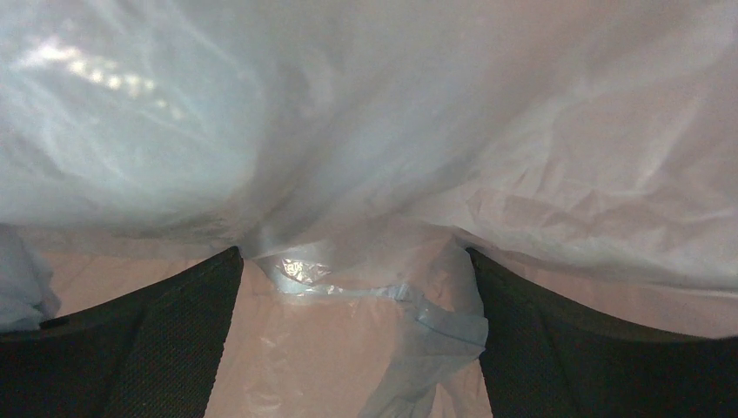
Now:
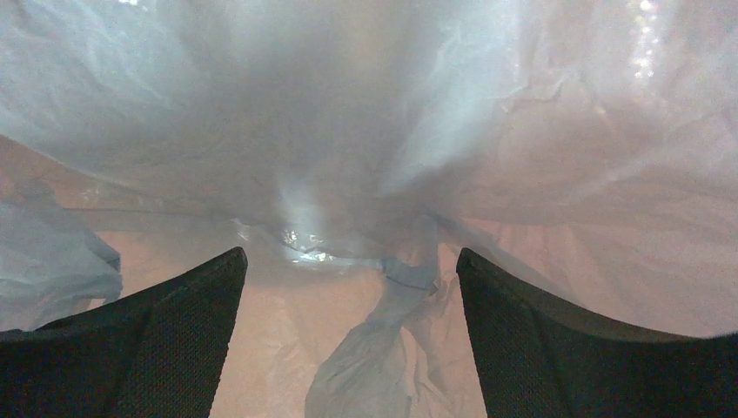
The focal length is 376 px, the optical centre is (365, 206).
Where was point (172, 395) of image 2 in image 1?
on the gripper
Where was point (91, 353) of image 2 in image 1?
on the gripper
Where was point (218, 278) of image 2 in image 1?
on the gripper
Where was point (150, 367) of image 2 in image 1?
on the gripper
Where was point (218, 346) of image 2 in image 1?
on the gripper
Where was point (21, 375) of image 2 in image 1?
on the gripper
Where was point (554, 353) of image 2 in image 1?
on the gripper
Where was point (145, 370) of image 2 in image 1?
on the gripper
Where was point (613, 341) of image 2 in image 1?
on the gripper
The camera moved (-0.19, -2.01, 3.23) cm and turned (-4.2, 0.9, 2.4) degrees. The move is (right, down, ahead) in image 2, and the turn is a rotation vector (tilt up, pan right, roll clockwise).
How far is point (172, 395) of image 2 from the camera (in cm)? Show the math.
Match in image 1: it moves with the camera, so can't triangulate
Depth ≈ 9.3 cm
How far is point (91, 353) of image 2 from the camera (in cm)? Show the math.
Match in image 1: it moves with the camera, so can't triangulate
Depth ≈ 6.6 cm
